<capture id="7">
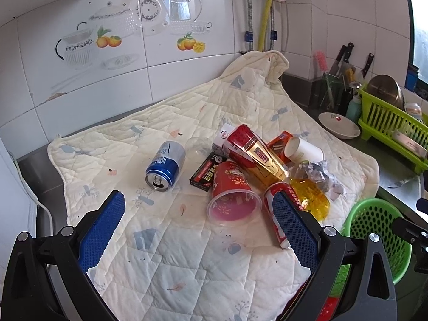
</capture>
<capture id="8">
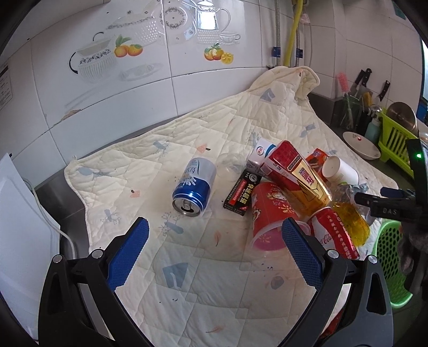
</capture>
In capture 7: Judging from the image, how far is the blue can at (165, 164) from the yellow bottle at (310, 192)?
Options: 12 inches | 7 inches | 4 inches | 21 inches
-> 12 inches
